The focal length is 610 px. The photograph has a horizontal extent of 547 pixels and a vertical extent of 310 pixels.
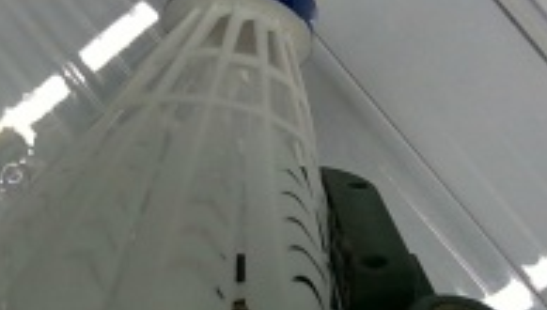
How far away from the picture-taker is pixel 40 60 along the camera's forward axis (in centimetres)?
14.5

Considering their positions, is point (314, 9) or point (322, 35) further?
point (322, 35)

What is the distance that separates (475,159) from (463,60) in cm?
2.3

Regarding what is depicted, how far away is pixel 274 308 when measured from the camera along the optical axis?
75mm

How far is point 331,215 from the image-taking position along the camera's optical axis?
9.8cm

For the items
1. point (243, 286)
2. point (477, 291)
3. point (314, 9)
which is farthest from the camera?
point (477, 291)

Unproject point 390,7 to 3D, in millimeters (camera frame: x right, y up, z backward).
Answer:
(27, 34, -145)

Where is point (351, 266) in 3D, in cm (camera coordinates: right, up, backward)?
(1.0, -1.5, -8.3)

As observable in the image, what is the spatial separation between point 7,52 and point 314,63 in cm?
7.3

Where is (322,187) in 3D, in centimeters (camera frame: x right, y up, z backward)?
(0.9, -0.6, -10.7)

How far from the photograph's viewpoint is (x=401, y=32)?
0.145 m

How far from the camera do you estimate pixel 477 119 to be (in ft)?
0.473

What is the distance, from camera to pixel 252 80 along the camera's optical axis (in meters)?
0.093

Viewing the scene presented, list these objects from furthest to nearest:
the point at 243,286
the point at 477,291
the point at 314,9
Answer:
1. the point at 477,291
2. the point at 314,9
3. the point at 243,286

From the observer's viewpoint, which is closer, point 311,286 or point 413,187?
point 311,286

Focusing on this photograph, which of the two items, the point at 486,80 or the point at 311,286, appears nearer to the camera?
the point at 311,286

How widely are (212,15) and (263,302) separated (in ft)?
0.151

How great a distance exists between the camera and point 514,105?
145 mm

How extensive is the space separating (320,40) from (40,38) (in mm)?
66

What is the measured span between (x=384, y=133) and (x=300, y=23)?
0.049 metres

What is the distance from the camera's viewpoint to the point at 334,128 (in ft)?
0.468

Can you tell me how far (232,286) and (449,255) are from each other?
0.079 m

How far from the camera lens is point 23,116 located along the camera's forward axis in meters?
0.144
